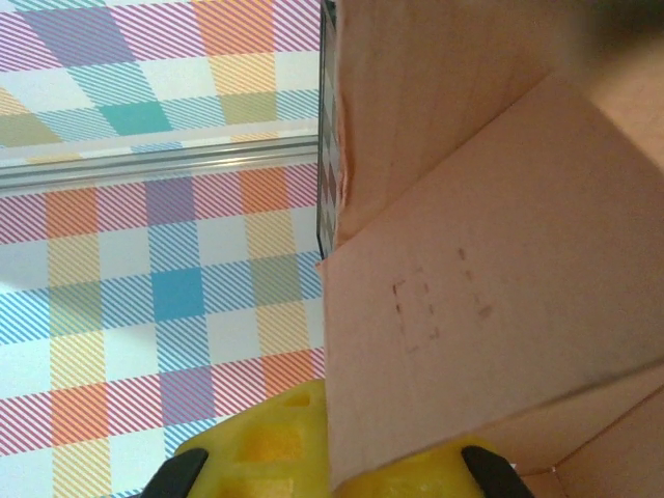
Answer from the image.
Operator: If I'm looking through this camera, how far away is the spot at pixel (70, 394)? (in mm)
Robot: about 673 millimetres
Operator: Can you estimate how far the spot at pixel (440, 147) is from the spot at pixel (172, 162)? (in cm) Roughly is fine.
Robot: about 76 centimetres
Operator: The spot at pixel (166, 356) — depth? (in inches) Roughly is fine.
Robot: about 28 inches
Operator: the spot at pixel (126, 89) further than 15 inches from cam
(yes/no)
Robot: yes
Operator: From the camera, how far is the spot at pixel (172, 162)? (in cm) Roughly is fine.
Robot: about 75 centimetres
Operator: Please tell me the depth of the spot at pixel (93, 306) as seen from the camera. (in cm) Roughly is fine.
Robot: about 71 centimetres
